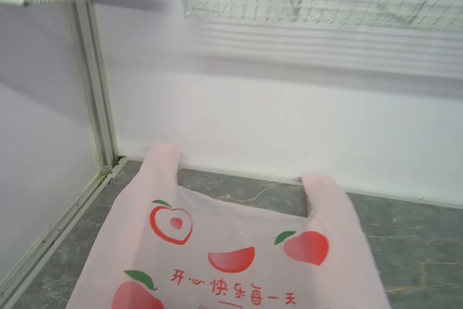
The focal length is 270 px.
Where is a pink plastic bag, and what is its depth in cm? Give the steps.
Position in the image: (216, 289)
Endpoints: (77, 282), (380, 282)
Size in pixels = 380 - 77 = 303 px
Real size ≈ 33.1 cm
Distance = focal length × real size / size in pixels = 270 × 33.1 / 303 = 29.5 cm
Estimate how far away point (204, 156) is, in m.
0.563
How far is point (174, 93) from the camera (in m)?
0.511
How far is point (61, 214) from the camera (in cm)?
45.5
